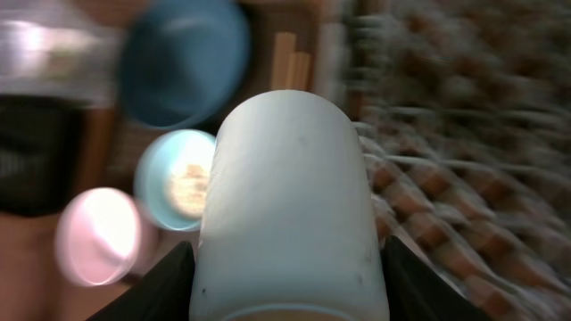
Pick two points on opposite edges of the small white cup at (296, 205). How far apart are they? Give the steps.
Physical size ≈ 5.4 cm
Endpoints: (206, 205), (372, 205)
Apparent size = 372 - 206 = 166 px
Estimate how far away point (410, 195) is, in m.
0.305
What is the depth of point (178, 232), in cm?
38.5
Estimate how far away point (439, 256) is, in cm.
29.1
